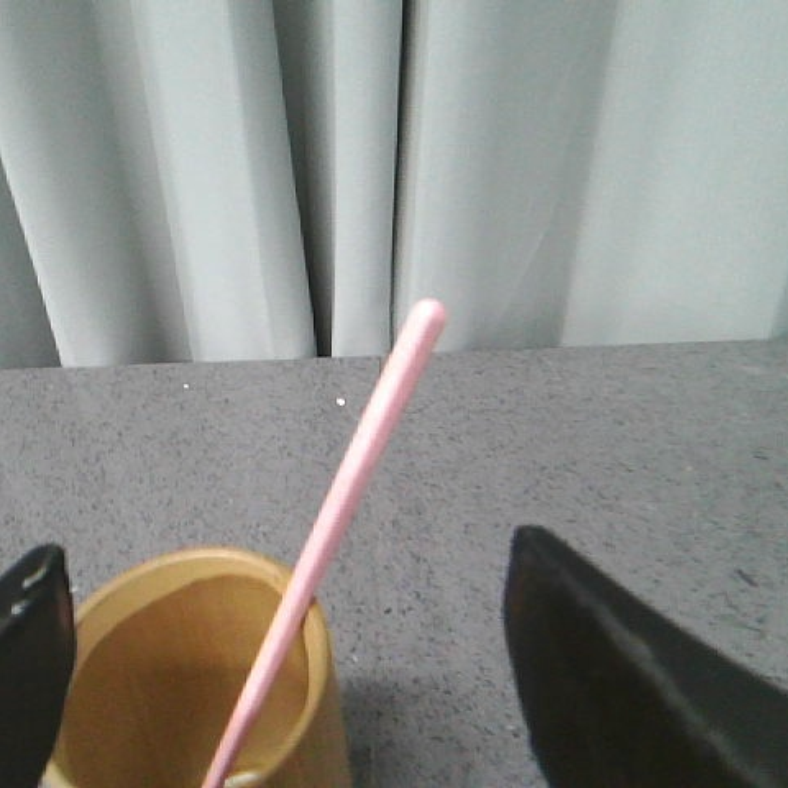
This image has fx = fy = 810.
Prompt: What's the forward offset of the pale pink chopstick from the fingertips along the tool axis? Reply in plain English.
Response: 92 mm along the approach axis.

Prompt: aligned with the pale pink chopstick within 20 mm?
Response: No

